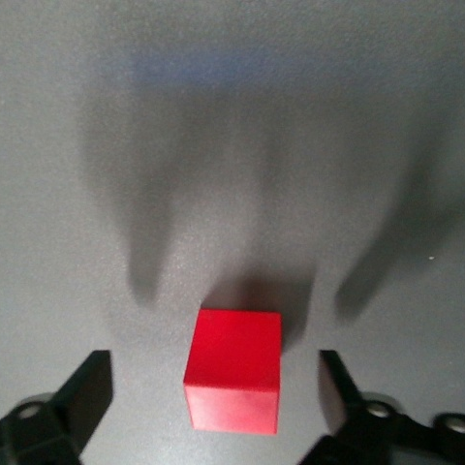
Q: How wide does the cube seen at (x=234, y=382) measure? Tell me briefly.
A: For the cube seen at (x=234, y=382), the width is 3 centimetres.
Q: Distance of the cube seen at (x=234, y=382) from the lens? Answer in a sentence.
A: The scene depth at the cube seen at (x=234, y=382) is 13 centimetres.
